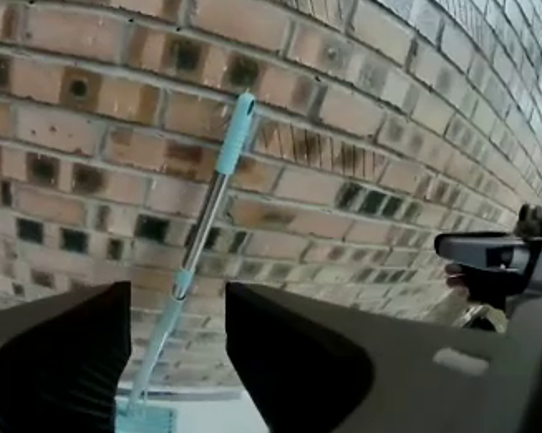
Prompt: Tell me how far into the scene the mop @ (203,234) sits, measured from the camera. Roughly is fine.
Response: It's 35 cm away.

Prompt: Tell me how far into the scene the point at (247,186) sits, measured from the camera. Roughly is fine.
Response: It's 36 cm away.

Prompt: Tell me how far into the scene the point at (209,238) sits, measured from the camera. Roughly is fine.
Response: It's 39 cm away.

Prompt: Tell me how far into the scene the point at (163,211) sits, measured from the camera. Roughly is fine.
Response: It's 33 cm away.

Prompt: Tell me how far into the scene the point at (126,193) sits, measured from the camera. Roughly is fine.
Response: It's 29 cm away.

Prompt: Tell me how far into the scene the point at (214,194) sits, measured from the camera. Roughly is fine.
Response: It's 32 cm away.

